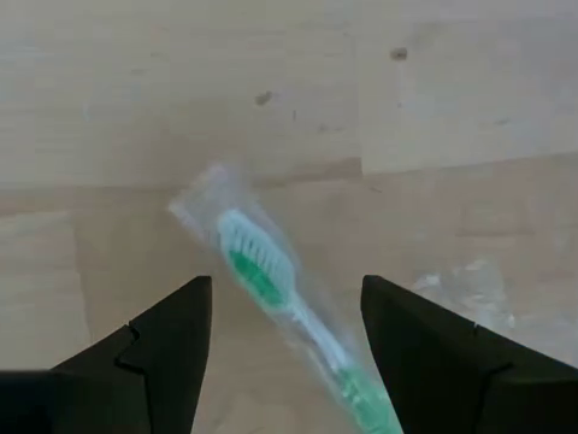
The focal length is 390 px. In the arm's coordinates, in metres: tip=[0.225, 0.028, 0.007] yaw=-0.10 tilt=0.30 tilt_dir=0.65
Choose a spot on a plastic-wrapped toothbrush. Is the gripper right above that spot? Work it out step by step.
Plastic-wrapped toothbrush: at (216, 209)
Where the gripper would land: (271, 273)
Gap right in the picture ≈ -0.017 m
Gap up in the picture ≈ 0.020 m
Picture right, in the arm's axes = (cos(yaw), sin(yaw)) = (cos(-0.10), sin(-0.10)) = (0.995, -0.100)
Picture up, in the arm's axes = (-sin(yaw), cos(yaw)) = (0.100, 0.995)
Move = gap right × picture right + gap up × picture up = -0.017 × (0.995, -0.100) + 0.020 × (0.100, 0.995) = (-0.015, 0.022) m
Goal = tip + move = (0.225, 0.028) + (-0.015, 0.022) = (0.210, 0.050) m
Length of the move = √((-0.015)² + 0.022²) = 0.027 m
Lined up (within 0.02 m)? 0.027 ≥ 0.02, so no
